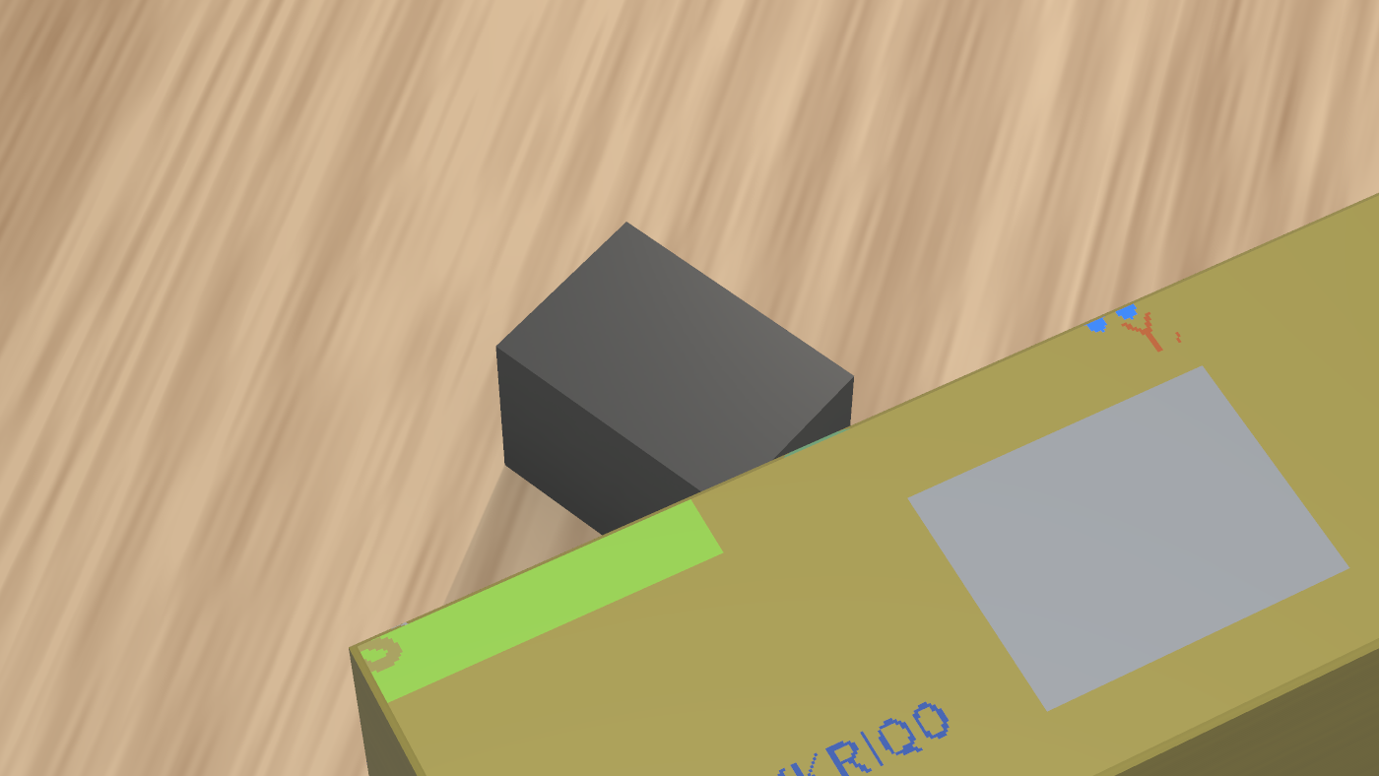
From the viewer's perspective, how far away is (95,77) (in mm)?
780

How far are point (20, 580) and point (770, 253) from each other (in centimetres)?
17.6

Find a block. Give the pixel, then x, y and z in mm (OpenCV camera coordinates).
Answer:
(654, 386), at (-7, 0, 681)

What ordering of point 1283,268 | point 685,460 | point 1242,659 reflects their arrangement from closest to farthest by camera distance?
1. point 1242,659
2. point 1283,268
3. point 685,460

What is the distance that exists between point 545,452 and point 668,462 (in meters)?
0.04

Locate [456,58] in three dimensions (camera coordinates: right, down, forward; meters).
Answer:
(-0.053, -0.075, 0.784)

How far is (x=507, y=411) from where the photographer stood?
2.308 feet

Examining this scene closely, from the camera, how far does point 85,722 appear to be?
2.260 ft

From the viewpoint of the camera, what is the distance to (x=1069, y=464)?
1.329 ft

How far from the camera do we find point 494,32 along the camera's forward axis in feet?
2.59

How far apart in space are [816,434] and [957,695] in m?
0.30

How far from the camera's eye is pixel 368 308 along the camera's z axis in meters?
0.74

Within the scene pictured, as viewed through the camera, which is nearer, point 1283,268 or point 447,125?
point 1283,268

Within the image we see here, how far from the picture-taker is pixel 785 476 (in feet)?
1.32

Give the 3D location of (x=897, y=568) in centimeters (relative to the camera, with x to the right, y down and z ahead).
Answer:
(2.4, 2.1, 39.7)

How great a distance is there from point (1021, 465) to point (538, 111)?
0.38 m

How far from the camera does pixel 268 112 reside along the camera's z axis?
775 mm

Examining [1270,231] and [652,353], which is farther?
[1270,231]
